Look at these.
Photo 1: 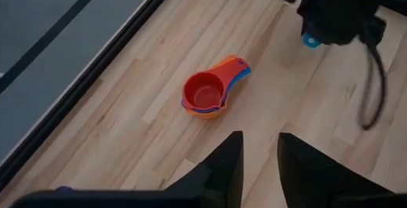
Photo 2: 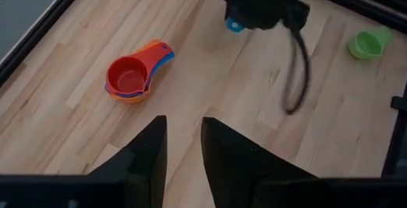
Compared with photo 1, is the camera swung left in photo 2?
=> no
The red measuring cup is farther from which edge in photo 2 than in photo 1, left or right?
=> right
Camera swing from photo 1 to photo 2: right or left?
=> right
